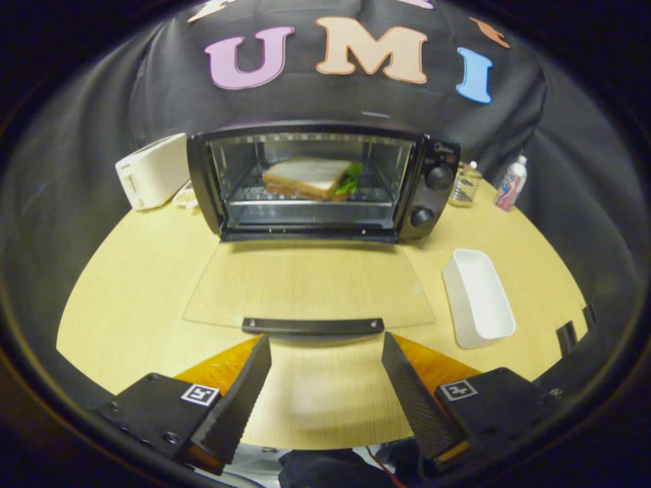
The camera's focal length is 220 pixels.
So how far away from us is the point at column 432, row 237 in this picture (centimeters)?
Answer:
37.9 cm
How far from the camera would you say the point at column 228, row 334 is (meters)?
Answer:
0.224 m
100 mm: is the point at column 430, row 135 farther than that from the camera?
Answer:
Yes
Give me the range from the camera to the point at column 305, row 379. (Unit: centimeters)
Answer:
18.5 cm
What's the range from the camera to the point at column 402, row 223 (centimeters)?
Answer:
31.9 cm
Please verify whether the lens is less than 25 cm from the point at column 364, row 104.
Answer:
No
